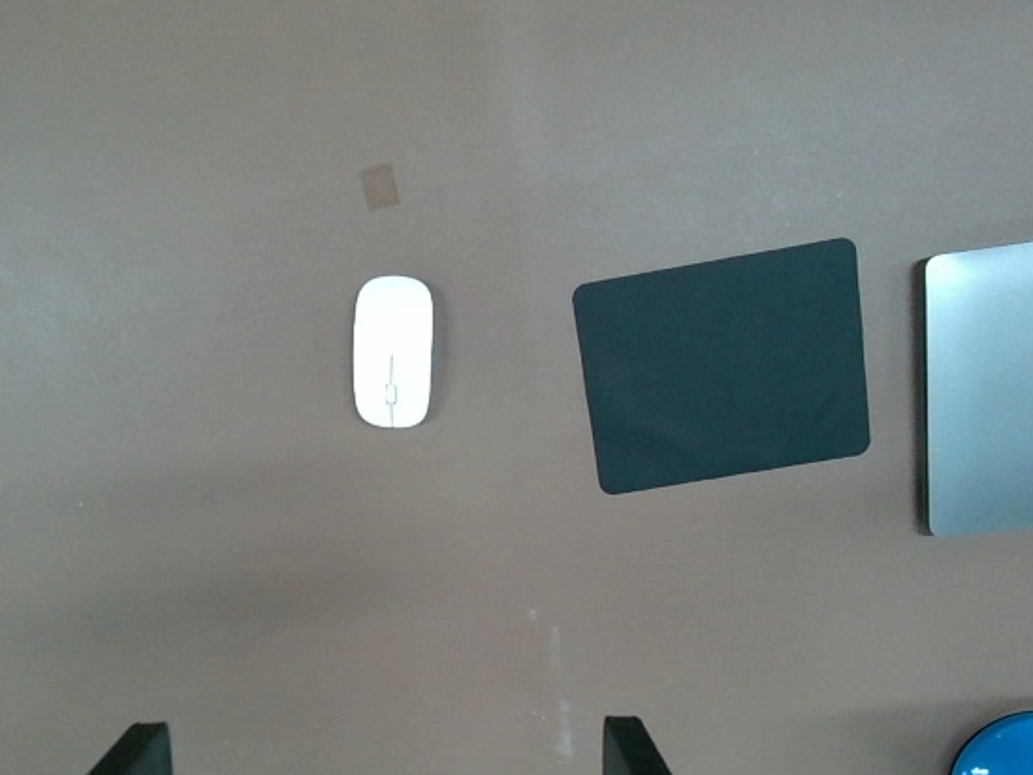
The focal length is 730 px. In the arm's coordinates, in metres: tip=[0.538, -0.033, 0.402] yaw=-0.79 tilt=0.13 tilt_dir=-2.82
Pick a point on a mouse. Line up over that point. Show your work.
Mouse: pixel (390, 335)
Going straight down, the gripper lands at: (453, 431)
Offset right in the picture ≈ -0.045 m
Offset up in the picture ≈ 0.074 m
Picture right, in the arm's axes = (cos(yaw), sin(yaw)) = (cos(-0.79), sin(-0.79)) = (0.704, -0.710)
Picture up, in the arm's axes = (-sin(yaw), cos(yaw)) = (0.710, 0.704)
Move = offset right × picture right + offset up × picture up = -0.045 × (0.704, -0.710) + 0.074 × (0.710, 0.704) = (0.021, 0.084) m
Target = tip + move = (0.538, -0.033) + (0.021, 0.084) = (0.559, 0.051) m
Length of the move = √(0.021² + 0.084²) = 0.087 m
Lined up already (within 0.02 m)? 0.087 ≥ 0.02, so no
